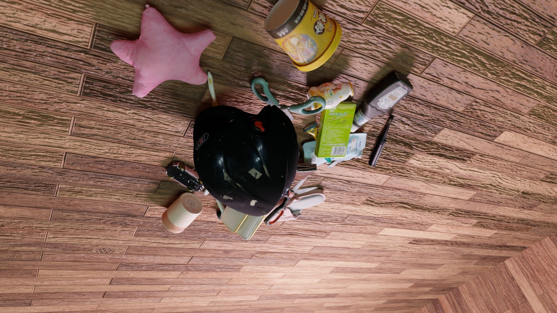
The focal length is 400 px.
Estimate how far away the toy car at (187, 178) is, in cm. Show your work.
Opposite edges: (168, 166), (204, 189)
Physical span parallel to the image plane: about 12.0 cm
Span in pixels = sqrt((204 - 168)^2 + (189 - 166)^2) = 43 px
Distance from the camera = focal length * physical span / span in pixels = 400 * 12.0 / 43 = 111.6 cm
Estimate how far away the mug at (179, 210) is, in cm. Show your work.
Opposite edges: (197, 197), (166, 228)
Physical span parallel to the image plane: about 13.6 cm
Span in pixels = sqrt((197 - 166)^2 + (228 - 197)^2) = 44 px
Distance from the camera = focal length * physical span / span in pixels = 400 * 13.6 / 44 = 123.6 cm
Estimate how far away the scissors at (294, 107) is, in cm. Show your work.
Opposite edges: (250, 86), (323, 110)
Physical span parallel to the image plane: about 18.1 cm
Span in pixels = sqrt((323 - 250)^2 + (110 - 86)^2) = 77 px
Distance from the camera = focal length * physical span / span in pixels = 400 * 18.1 / 77 = 94.0 cm
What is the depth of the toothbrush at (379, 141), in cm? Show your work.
Opposite edges: (392, 115), (370, 166)
Physical span parallel to the image plane: about 16.7 cm
Span in pixels = sqrt((392 - 370)^2 + (166 - 115)^2) = 56 px
Distance from the camera = focal length * physical span / span in pixels = 400 * 16.7 / 56 = 119.3 cm
